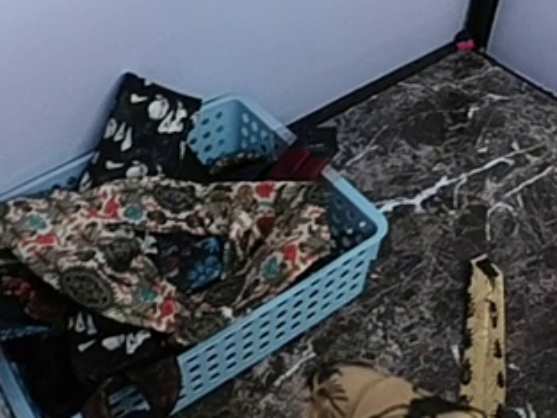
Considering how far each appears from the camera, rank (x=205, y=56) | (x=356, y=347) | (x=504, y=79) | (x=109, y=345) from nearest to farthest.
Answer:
(x=109, y=345) → (x=356, y=347) → (x=205, y=56) → (x=504, y=79)

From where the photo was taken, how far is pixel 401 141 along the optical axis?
0.65 m

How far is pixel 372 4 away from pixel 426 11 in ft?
0.38

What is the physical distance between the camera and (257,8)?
1.783 ft

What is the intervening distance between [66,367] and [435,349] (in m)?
0.28

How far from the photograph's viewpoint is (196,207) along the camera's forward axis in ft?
1.60

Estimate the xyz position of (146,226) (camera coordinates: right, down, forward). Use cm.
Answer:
(-10.0, 1.4, 45.7)

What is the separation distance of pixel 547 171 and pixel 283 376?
369 mm

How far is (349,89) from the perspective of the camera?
2.346 feet

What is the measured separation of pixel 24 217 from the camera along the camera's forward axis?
0.41 metres

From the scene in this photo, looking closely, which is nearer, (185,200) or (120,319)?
(120,319)

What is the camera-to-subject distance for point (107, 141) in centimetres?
46.9

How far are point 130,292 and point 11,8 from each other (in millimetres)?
213

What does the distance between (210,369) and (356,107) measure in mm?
376

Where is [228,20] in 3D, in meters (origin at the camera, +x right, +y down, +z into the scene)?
(-0.047, -0.168, 0.531)

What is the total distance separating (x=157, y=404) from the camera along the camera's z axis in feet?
1.10

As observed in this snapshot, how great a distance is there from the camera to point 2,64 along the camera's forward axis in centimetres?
40.7

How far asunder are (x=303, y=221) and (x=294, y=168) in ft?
0.22

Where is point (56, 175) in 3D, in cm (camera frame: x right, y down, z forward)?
(-18.5, -2.6, 48.6)

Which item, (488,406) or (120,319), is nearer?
(120,319)

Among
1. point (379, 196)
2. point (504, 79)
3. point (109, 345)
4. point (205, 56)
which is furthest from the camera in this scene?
point (504, 79)

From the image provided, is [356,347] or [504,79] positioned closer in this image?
[356,347]

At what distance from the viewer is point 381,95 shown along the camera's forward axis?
0.70 meters
